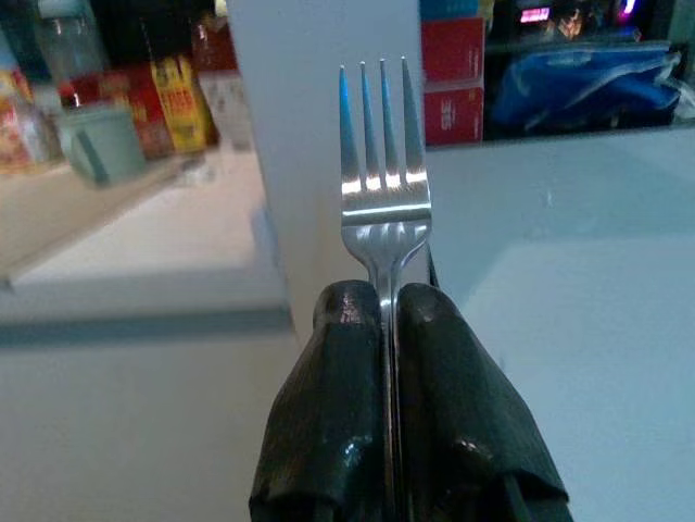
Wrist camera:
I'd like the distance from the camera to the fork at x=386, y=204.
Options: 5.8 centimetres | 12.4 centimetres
12.4 centimetres
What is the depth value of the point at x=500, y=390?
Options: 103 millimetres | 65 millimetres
65 millimetres
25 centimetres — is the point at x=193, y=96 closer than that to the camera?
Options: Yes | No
No
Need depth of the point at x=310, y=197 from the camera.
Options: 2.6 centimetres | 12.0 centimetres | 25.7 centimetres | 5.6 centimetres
25.7 centimetres
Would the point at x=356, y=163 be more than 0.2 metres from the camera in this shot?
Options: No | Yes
No
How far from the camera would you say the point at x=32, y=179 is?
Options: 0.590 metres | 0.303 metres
0.590 metres
